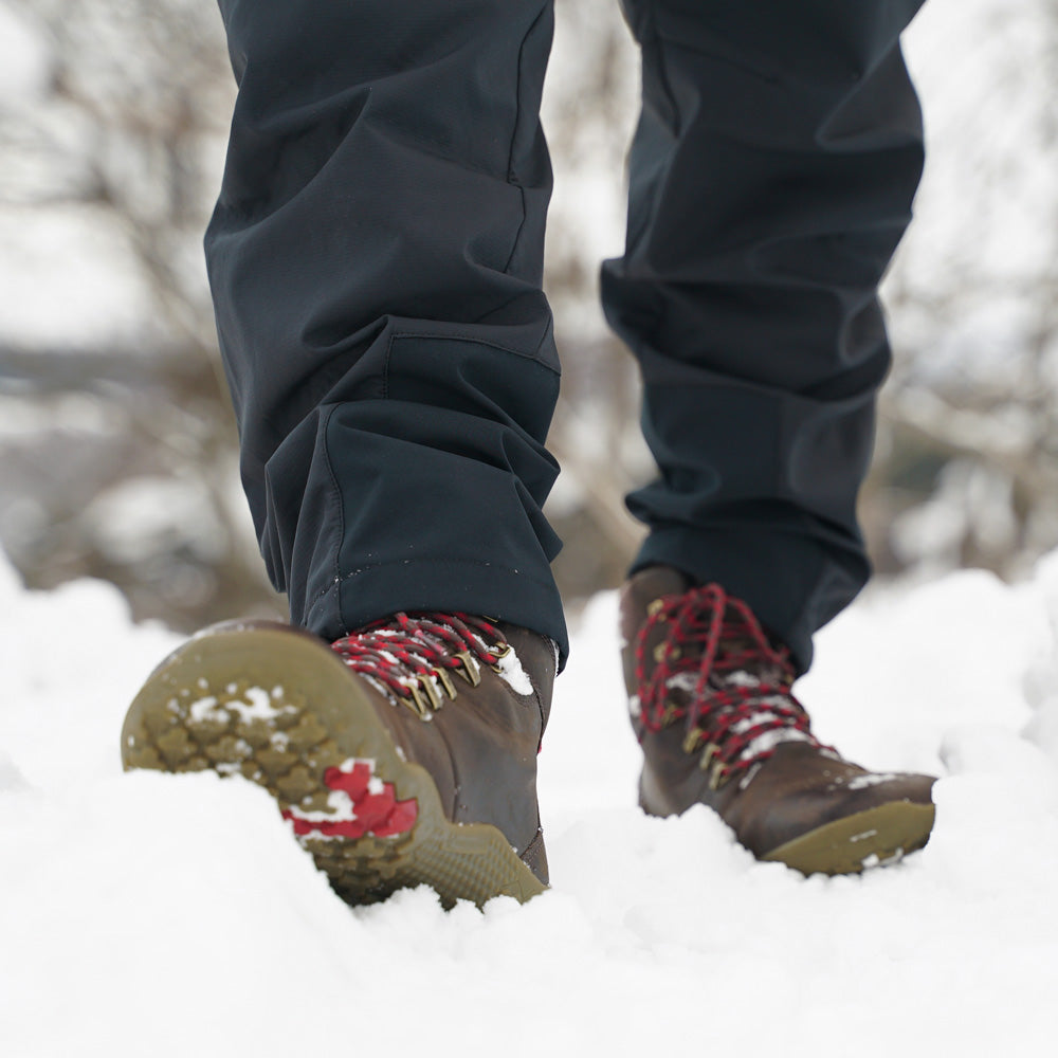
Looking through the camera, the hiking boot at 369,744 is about 89.5 cm away.
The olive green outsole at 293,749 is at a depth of 88.8 cm.
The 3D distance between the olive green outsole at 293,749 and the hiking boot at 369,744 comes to 4.4 cm.
